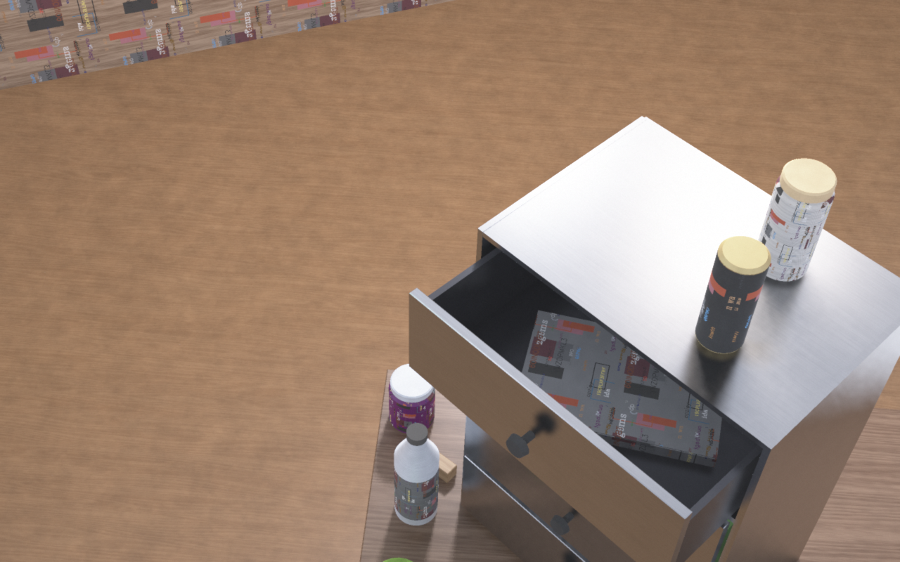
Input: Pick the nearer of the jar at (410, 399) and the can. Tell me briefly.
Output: The closer one is the can.
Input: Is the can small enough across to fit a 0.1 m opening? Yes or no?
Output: yes
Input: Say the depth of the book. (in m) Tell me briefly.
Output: It's 1.40 m away.
